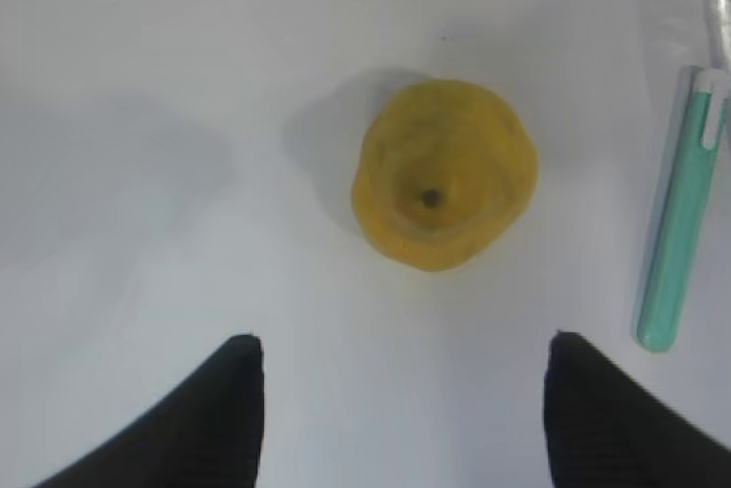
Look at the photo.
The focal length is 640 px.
The physical length of the green pen near 696,156 comes to roughly 12.9 cm.
The green pen near 696,156 is at a depth of 28.7 cm.
